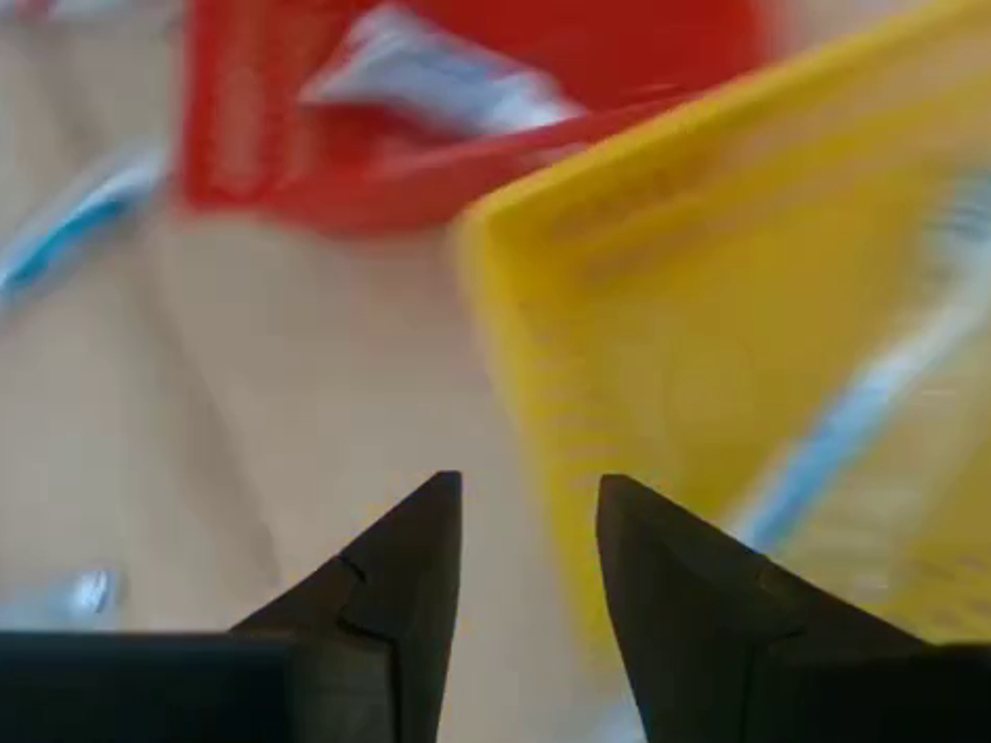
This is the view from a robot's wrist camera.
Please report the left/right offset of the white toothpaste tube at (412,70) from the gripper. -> left by 31 mm
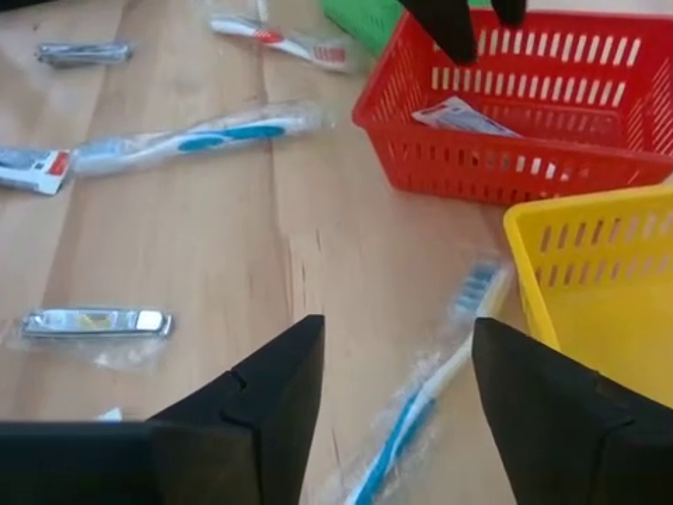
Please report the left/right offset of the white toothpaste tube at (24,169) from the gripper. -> left by 243 mm
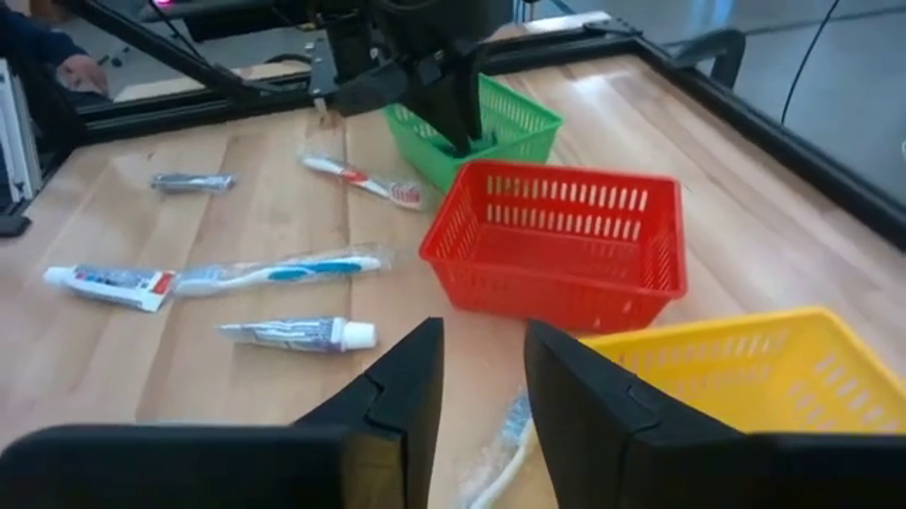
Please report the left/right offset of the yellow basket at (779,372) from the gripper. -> right by 163 mm
